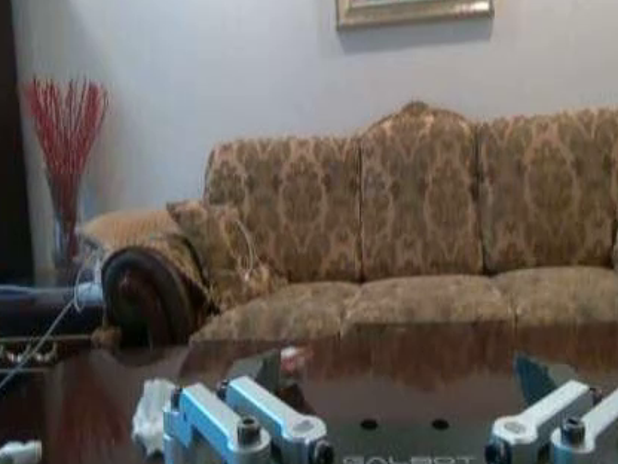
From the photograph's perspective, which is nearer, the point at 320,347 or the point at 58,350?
the point at 320,347

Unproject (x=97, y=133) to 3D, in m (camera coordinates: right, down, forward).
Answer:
(-1.129, -0.403, 2.746)

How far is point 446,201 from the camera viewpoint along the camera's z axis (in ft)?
6.730

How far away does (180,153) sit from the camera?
2.652 m

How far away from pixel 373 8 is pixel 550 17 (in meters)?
0.862

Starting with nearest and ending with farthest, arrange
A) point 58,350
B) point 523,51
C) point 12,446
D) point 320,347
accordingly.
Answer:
1. point 12,446
2. point 320,347
3. point 58,350
4. point 523,51

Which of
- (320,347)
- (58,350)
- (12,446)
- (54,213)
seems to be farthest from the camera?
(54,213)

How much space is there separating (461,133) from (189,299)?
1243 mm

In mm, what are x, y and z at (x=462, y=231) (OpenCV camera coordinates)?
(662, -2, 2025)

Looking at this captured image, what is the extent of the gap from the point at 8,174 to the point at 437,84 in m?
2.274

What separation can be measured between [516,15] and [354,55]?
2.651ft

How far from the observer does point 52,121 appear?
8.536 feet

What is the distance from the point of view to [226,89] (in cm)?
257.4

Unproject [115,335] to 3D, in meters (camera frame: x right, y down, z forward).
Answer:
(-0.667, 0.267, 1.789)

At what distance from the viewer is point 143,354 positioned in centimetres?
123.7

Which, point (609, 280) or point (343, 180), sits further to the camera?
point (343, 180)

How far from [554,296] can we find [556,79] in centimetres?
109.0

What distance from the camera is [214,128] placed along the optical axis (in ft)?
8.528

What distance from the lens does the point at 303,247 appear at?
216.5 centimetres

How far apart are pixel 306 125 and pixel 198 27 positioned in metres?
0.697

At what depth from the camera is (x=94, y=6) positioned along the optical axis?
271.9cm

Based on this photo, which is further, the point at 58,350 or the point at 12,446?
the point at 58,350

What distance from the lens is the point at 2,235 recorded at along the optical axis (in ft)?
8.920
